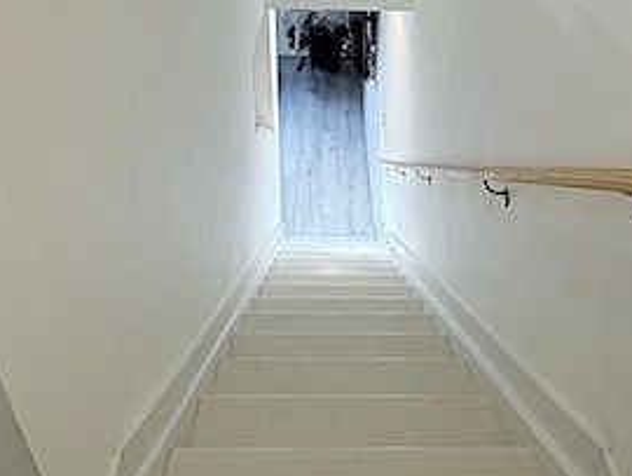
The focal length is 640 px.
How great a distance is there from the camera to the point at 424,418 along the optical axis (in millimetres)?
1739

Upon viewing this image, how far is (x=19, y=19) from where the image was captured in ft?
2.44

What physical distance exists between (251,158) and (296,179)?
2753 millimetres

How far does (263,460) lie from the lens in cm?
149

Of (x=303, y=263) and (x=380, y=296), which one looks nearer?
(x=380, y=296)

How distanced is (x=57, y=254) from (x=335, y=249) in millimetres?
4041

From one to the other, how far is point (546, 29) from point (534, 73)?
135 mm

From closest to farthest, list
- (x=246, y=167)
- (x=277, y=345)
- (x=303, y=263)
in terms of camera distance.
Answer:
1. (x=277, y=345)
2. (x=246, y=167)
3. (x=303, y=263)

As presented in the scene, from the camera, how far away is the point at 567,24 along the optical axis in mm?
1305

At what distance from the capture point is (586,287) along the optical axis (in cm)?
131

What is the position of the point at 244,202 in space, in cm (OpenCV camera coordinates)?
(-33, -19, 305)

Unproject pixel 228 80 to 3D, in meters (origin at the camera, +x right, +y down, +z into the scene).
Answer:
(-0.35, -0.63, 2.48)

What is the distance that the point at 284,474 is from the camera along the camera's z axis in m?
1.47

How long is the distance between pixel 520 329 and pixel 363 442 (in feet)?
1.58

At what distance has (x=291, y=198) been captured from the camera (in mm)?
5823

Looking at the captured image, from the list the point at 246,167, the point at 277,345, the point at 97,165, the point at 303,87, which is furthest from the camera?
the point at 303,87

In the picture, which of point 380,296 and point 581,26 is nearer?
point 581,26

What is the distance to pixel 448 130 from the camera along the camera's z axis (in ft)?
9.08

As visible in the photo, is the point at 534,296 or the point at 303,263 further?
the point at 303,263

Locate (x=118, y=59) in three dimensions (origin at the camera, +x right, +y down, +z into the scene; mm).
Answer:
(-353, -323, 1119)

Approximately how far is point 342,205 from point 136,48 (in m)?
4.69

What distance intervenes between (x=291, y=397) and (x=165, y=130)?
790 mm

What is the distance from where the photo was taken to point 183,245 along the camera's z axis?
175 cm
